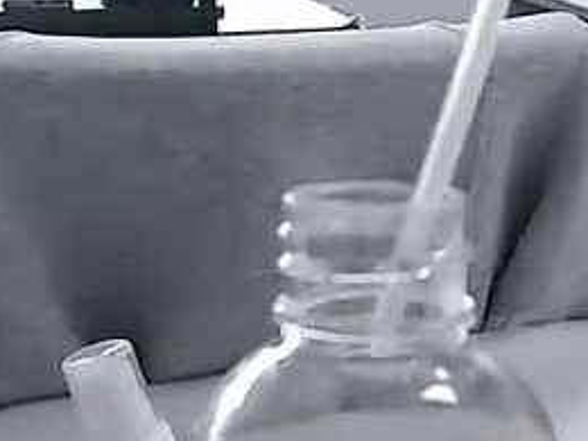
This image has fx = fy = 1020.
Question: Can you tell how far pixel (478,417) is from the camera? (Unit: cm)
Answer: approx. 9.6 centimeters

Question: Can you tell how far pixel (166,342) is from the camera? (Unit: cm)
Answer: approx. 50.5 centimeters

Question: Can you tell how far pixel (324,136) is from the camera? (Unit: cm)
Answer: approx. 47.1 centimeters

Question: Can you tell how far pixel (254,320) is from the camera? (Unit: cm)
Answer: approx. 51.2 centimeters

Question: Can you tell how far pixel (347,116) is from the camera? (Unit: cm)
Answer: approx. 47.1 centimeters

